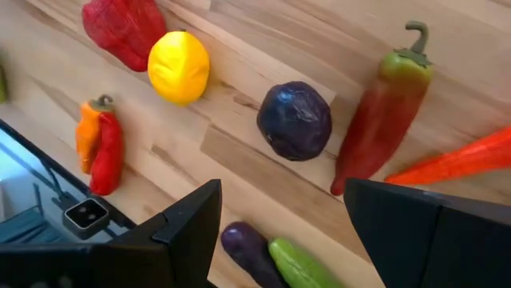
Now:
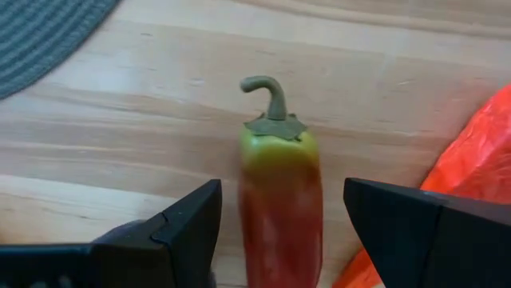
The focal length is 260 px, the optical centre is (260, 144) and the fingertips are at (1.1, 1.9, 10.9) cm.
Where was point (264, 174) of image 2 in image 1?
[394, 80]
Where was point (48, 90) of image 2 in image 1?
out of view
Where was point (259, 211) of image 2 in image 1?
[376, 104]
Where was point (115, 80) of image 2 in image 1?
out of view
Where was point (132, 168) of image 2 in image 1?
[306, 57]
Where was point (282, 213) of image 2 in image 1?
[392, 110]
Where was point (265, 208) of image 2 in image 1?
[382, 102]
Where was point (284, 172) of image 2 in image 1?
[407, 86]
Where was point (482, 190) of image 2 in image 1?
out of view
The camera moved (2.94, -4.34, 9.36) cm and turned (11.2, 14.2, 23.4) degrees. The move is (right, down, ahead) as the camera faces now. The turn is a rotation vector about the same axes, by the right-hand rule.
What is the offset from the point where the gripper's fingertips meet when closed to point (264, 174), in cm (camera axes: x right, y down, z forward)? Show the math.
In image 1: (394, 80)
Lens distortion: small
With the camera's turn undone = (394, 80) rotated by (-11.2, -14.2, -23.4) degrees = (296, 104)
Shift in y = 104 - 174 = -70 px
Pixels from centre = 104 - 144 = -40 px
Depth = (focal length * move down - pixels from centre * move ahead) / shift = (260 * (-4.34) - (-40) * 9.36) / (-70) = (-1128.4 - (-374.4)) / (-70) = -754 / (-70) = 10.8 cm
Right of the camera = (x - centre x) * depth / focal length = (264 - 260) * 10.8 / 260 = 0.2 cm
Down from the camera = (y - centre y) * depth / focal length = (174 - 144) * 10.8 / 260 = 1.2 cm
From the fingertips = (right, down, depth) - fingertips = (0.2, 1.2, 10.8) - (1.1, 1.9, 10.9) = (-0.9, -0.7, -0.1) cm
Is that point where the fingertips would close? yes
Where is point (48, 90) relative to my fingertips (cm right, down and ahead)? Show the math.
In image 1: out of view, so can't triangulate
Estimated depth ≈ 13.5 cm
Right of the camera ≈ -11.2 cm
Down from the camera ≈ -2.9 cm
From the fingertips = (right, down, depth) - fingertips = (-11.2, -2.9, 13.5) - (1.1, 1.9, 10.9) = (-12.3, -4.8, 2.6) cm
Is that point where the fingertips would close? no
